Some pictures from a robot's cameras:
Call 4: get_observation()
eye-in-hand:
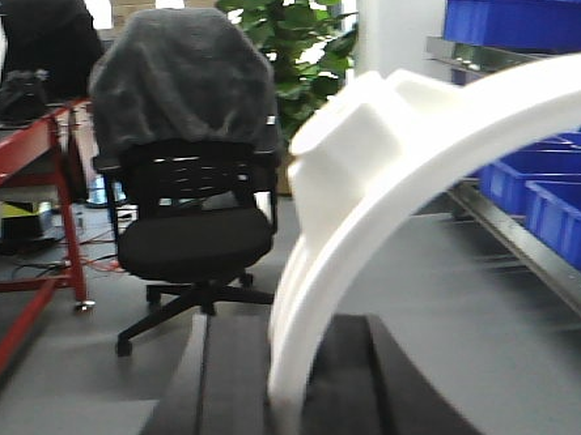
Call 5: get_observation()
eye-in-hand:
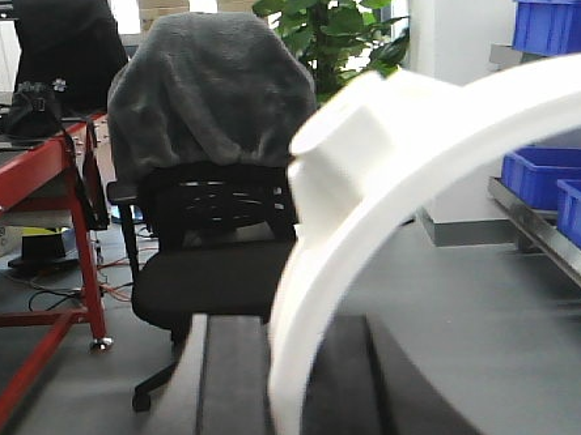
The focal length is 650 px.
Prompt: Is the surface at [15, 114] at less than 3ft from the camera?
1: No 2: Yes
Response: 1: No

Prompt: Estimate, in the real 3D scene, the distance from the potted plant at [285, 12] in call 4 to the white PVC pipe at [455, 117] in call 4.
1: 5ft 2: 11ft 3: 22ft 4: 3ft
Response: 2: 11ft

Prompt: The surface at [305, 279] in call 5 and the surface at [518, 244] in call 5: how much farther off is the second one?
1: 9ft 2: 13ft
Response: 1: 9ft

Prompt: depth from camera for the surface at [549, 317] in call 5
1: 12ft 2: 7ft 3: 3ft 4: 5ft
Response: 2: 7ft

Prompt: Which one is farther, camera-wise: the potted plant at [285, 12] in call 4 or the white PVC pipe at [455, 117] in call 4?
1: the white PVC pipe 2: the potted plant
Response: 2: the potted plant

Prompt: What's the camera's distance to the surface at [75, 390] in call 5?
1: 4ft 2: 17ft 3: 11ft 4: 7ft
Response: 4: 7ft

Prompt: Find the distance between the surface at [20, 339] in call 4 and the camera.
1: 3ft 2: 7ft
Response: 2: 7ft

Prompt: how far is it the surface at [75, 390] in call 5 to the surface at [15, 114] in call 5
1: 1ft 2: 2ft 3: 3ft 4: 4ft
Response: 3: 3ft

